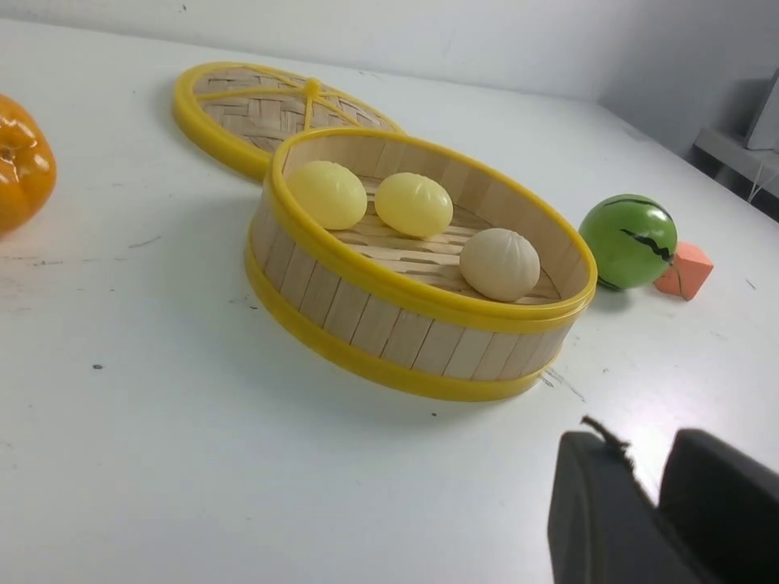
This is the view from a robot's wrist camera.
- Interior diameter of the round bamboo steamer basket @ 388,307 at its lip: 8.0 inches
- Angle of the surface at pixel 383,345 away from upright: 1°
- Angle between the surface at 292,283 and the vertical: 1°
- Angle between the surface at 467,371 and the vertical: 1°
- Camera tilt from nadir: 60°
